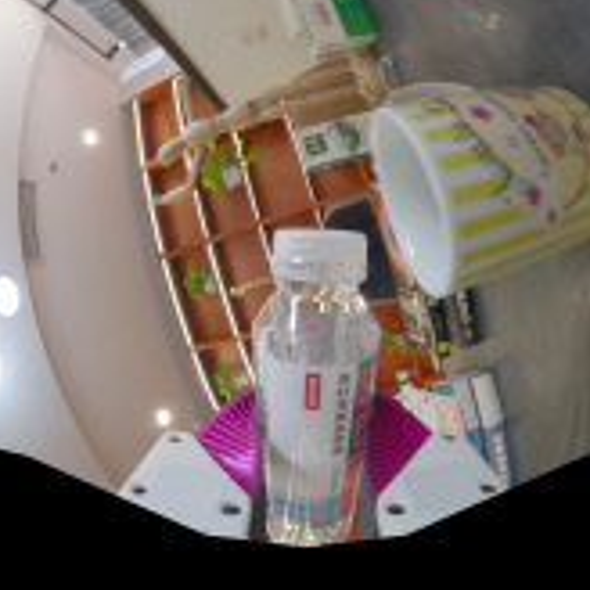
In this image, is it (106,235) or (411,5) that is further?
(106,235)

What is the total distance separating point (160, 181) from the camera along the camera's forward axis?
102.12 inches

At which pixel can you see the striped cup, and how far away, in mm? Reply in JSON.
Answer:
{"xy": [498, 178], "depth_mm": 72}

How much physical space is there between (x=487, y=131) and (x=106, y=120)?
3.119 metres

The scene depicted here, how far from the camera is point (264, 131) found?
94.53 inches

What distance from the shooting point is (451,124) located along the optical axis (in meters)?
0.076

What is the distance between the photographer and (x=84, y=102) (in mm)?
1826

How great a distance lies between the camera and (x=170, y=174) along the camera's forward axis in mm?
2569

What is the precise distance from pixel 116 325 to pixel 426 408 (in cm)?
222.2

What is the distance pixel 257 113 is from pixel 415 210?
338mm

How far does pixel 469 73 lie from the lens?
0.146m

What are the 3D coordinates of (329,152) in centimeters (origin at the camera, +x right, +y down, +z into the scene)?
(4.2, -17.5, 36.0)

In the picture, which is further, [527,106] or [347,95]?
[347,95]

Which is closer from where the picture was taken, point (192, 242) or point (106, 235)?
point (106, 235)

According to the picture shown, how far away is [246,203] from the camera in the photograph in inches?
98.31

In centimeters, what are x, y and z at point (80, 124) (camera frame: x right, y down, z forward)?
(-178.8, -132.1, 181.5)

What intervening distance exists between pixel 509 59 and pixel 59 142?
2579 mm

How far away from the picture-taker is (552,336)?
0.507 feet
